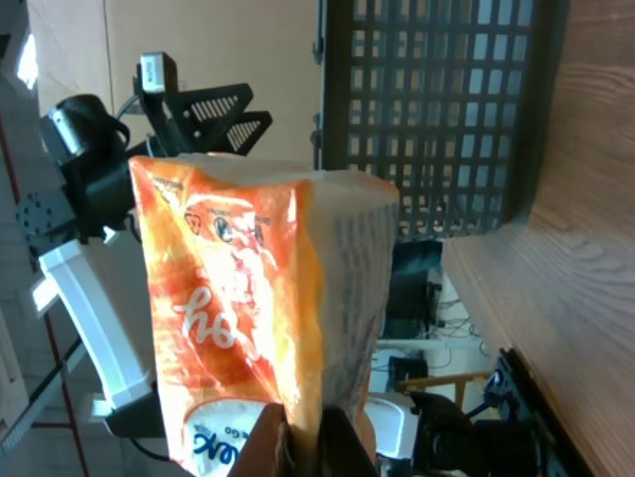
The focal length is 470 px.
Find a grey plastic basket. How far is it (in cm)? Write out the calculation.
Position in the image: (441, 65)
Edges: (320, 120), (546, 120)
Size in pixels = 546 − 320 = 226 px
Real size ≈ 26.2 cm
Depth = focal length × real size ÷ size in pixels = 470 × 26.2 ÷ 226 = 54.5 cm
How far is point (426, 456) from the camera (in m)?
0.539
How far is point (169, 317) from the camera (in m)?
0.109
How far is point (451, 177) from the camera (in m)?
0.571
